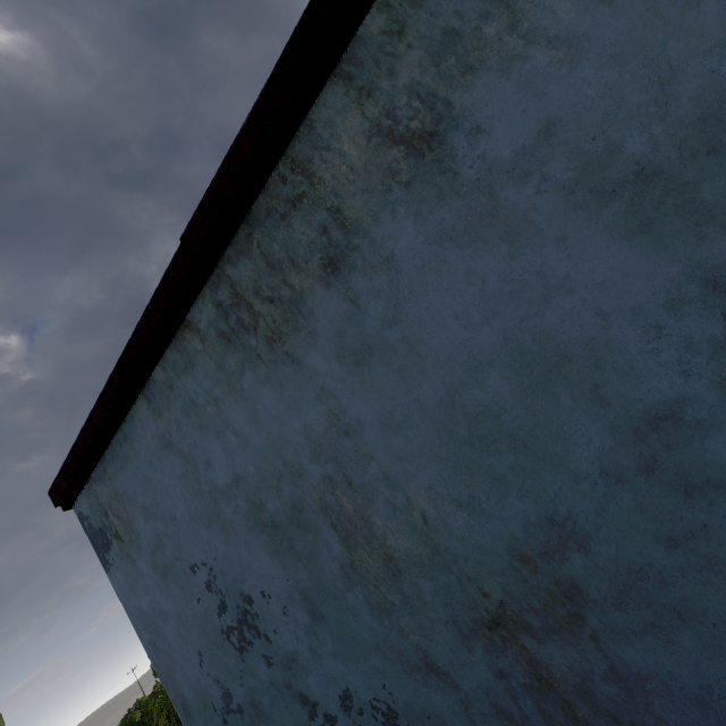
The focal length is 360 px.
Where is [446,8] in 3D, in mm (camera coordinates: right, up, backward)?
(359, 1525, -1562)

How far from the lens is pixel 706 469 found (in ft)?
4.25

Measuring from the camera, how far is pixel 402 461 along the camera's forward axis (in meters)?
1.84

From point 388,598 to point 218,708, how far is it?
1942 millimetres

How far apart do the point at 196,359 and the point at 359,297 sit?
4.30 ft

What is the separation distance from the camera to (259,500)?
7.63 feet

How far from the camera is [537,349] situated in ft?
4.96

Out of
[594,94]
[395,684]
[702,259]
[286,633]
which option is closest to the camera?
[702,259]

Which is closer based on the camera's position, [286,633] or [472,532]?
[472,532]

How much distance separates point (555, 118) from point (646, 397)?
3.70ft

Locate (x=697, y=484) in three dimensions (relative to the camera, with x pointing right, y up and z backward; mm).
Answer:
(1206, -440, -1311)

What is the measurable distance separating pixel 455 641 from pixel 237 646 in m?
1.65

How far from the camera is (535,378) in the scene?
1523 mm

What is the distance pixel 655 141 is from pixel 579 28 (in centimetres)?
52

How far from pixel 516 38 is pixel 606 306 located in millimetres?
1131

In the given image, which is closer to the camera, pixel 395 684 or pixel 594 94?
pixel 594 94

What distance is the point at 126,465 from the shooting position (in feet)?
9.82

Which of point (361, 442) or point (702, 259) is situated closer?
point (702, 259)

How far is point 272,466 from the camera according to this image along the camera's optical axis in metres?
2.25

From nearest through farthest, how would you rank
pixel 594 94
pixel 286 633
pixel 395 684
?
pixel 594 94, pixel 395 684, pixel 286 633

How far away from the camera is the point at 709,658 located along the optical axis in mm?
1337

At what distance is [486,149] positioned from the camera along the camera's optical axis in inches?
60.5

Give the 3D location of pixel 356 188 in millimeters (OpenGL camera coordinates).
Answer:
(-31, 876, -1827)
